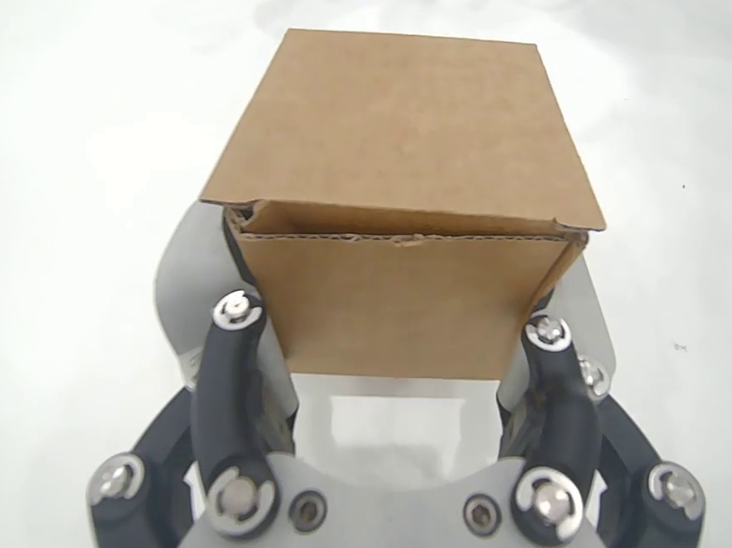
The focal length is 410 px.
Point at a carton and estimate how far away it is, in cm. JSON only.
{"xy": [399, 147], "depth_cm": 9.9}
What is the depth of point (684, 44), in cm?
28.3
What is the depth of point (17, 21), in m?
0.281
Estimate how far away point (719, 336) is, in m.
0.182
